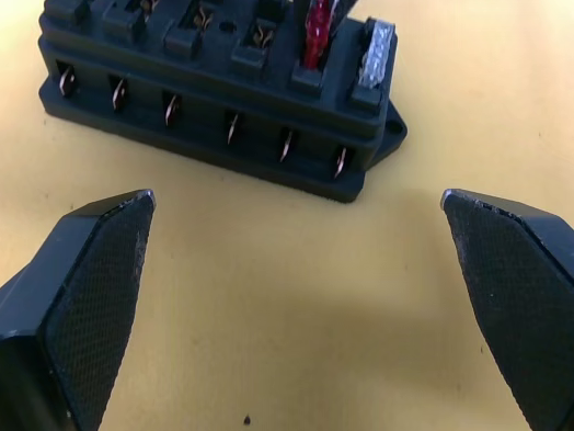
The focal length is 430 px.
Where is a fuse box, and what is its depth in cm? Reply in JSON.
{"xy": [216, 89], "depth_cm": 10.2}
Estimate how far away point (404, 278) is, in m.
0.105
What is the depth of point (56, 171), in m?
0.112
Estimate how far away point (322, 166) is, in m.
0.111
